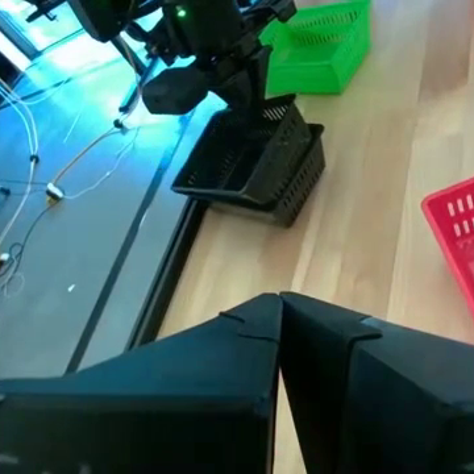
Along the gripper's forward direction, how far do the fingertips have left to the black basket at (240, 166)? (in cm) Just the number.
42.1

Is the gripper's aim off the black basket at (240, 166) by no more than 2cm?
no

